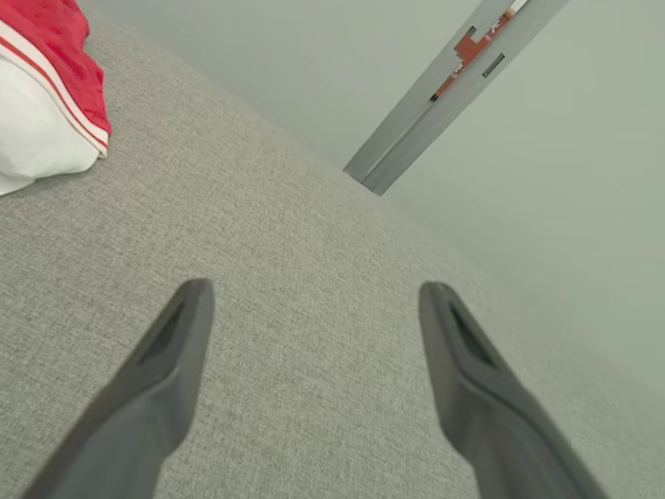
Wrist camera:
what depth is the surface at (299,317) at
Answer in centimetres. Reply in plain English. Roughly 28.0 centimeters from the viewpoint.
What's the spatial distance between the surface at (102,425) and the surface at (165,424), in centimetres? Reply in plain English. They're about 1.1 centimeters apart.
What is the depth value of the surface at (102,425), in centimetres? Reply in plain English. Maybe 6.8 centimeters.
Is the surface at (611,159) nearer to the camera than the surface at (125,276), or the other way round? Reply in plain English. The surface at (125,276).
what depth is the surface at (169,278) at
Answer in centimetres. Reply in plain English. 24.2 centimeters.
